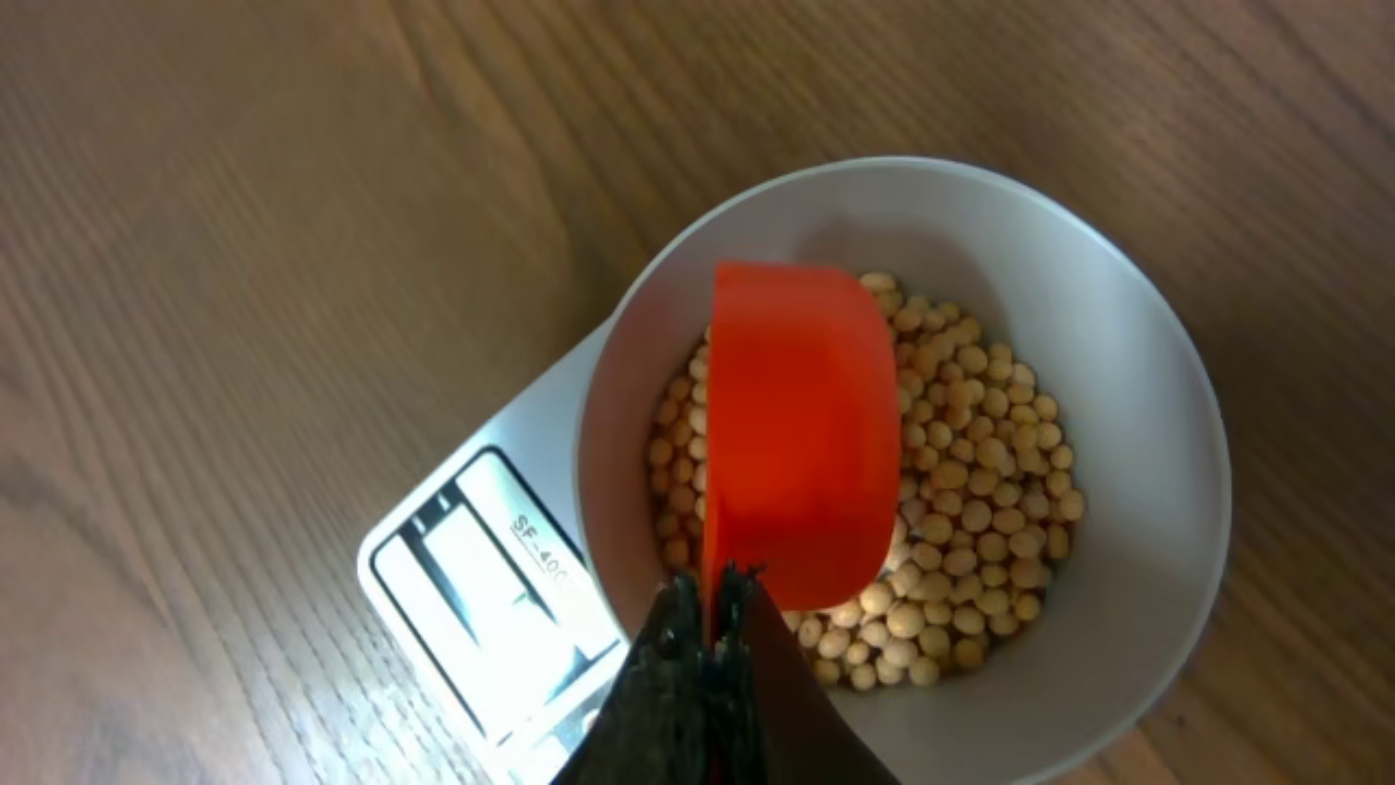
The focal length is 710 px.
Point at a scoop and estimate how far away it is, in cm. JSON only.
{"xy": [801, 363], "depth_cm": 10.7}
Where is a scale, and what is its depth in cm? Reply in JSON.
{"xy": [482, 589], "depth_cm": 20.3}
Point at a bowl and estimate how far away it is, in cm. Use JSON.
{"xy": [981, 243], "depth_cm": 15.5}
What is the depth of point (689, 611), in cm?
8.4
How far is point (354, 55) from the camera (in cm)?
26.3
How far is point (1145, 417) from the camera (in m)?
0.139
